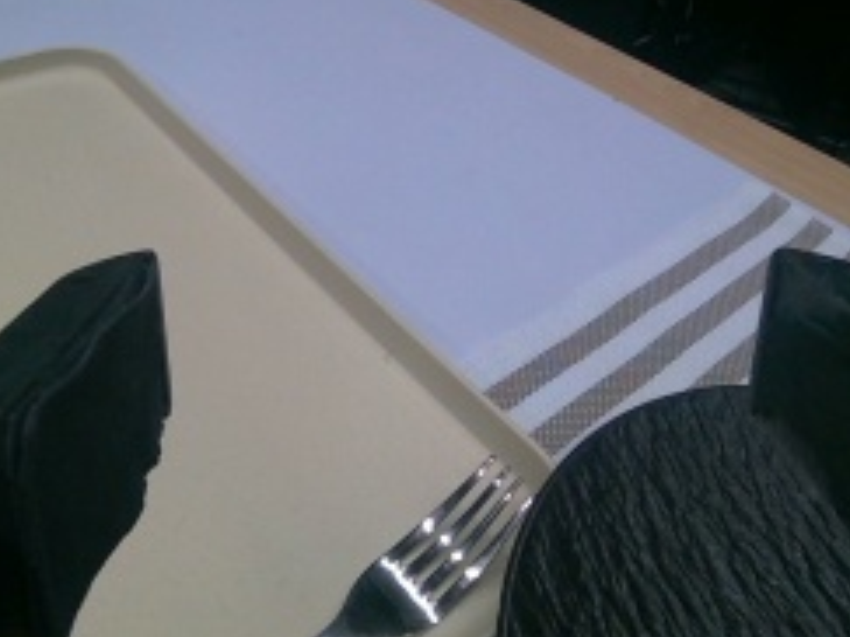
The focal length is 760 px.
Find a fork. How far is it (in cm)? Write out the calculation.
Pixel: (421, 579)
Endpoints: (386, 556), (445, 615)
Size in pixels = √((445 − 386)² + (615 − 556)²) = 83 px
Real size ≈ 2.3 cm
Distance from the camera = focal length × real size ÷ size in pixels = 760 × 2.3 ÷ 83 = 21.1 cm
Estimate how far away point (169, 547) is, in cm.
22.2
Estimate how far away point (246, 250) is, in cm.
32.4
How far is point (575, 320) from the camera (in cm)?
31.2
